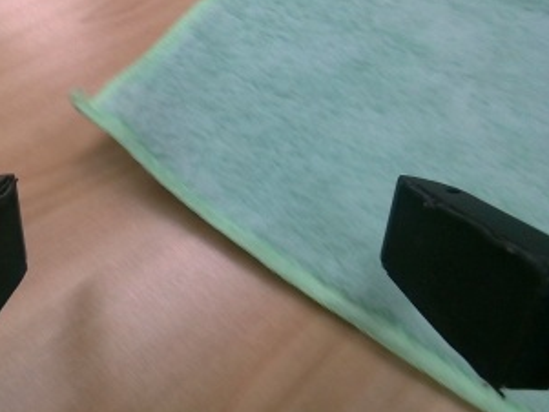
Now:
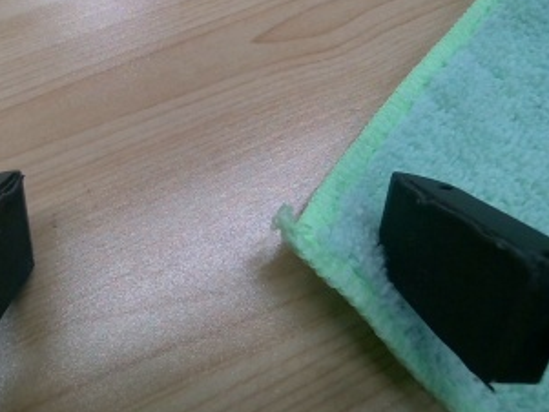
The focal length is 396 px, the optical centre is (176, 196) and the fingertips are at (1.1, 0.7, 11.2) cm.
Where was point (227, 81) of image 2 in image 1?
[60, 48]
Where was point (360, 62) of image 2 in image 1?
[152, 24]
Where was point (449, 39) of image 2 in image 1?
out of view
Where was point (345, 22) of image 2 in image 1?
[146, 0]
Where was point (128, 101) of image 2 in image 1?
out of view
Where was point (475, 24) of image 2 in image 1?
out of view
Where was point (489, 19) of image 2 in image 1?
out of view
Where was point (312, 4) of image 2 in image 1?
out of view
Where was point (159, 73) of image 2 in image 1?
[18, 50]
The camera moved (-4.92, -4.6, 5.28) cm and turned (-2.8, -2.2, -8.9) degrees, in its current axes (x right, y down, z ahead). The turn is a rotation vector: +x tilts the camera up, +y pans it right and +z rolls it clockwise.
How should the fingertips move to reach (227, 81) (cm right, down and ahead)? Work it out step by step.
Match in image 1: (60, 48)
Lens distortion: small
Corrected for the turn = (60, 48) rotated by (2.8, 2.2, 8.9) degrees = (100, 12)
Disparity in x = 100 − 227 = -127 px
Pixels from centre = 100 − 176 = -76 px
Depth = (focal length × move right − pixels from centre × move ahead) / disparity = (396 × (-4.92) − (-76) × 5.28) / (-127) = (-1948.32 − (-401.28)) / (-127) = -1547.04 / (-127) = 12.2 cm
Right of the camera = (x − centre x) × depth / focal length = (227 − 176) × 12.2 / 396 = 1.6 cm
Down from the camera = (y − centre y) × depth / focal length = (81 − 196) × 12.2 / 396 = -3.5 cm
Offset = (right, down, depth) − fingertips = (1.6, -3.5, 12.2) − (1.1, 0.7, 11.2) = (0.5, -4.2, 1.0) cm
Between the fingers? no
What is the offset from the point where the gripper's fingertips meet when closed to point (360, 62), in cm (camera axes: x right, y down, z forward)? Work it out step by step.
Match in image 1: (152, 24)
Lens distortion: small
Corrected for the turn = (152, 24) rotated by (2.8, 2.2, 8.9) degrees = (196, 0)
Disparity in x = 196 − 360 = -164 px
Pixels from centre = 196 − 176 = 20 px
Depth = (focal length × move right − pixels from centre × move ahead) / disparity = (396 × (-4.92) − 20 × 5.28) / (-164) = (-1948.32 − 105.6) / (-164) = -2053.92 / (-164) = 12.5 cm
Right of the camera = (x − centre x) × depth / focal length = (360 − 176) × 12.5 / 396 = 5.8 cm
Down from the camera = (y − centre y) × depth / focal length = (62 − 196) × 12.5 / 396 = -4.2 cm
Offset = (right, down, depth) − fingertips = (5.8, -4.2, 12.5) − (1.1, 0.7, 11.2) = (4.7, -4.9, 1.3) cm
Between the fingers? no
